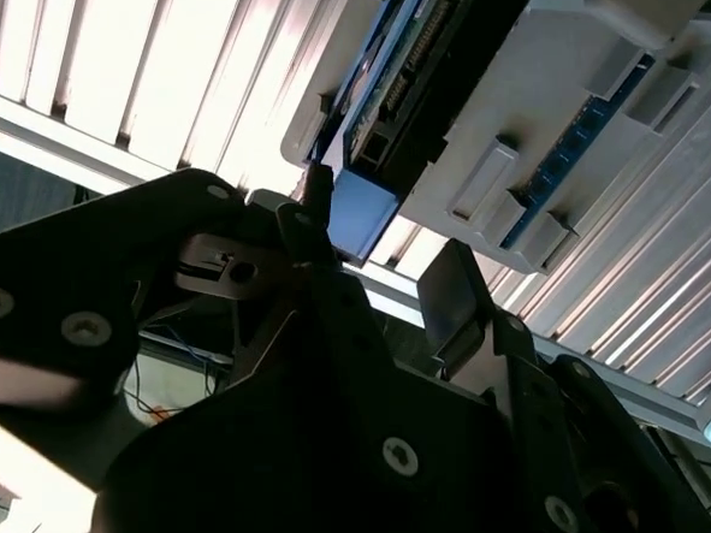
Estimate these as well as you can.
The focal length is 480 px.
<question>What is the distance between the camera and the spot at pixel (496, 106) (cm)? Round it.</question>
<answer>Approximately 28 centimetres</answer>
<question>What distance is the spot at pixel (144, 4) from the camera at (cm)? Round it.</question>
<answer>Approximately 25 centimetres</answer>
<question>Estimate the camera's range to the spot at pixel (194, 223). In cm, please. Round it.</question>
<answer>Approximately 9 centimetres</answer>
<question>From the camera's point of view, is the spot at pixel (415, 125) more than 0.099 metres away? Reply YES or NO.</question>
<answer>YES</answer>
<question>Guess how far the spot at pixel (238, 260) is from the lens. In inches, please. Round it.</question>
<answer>Approximately 4 inches</answer>
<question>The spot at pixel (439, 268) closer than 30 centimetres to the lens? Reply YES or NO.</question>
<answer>YES</answer>
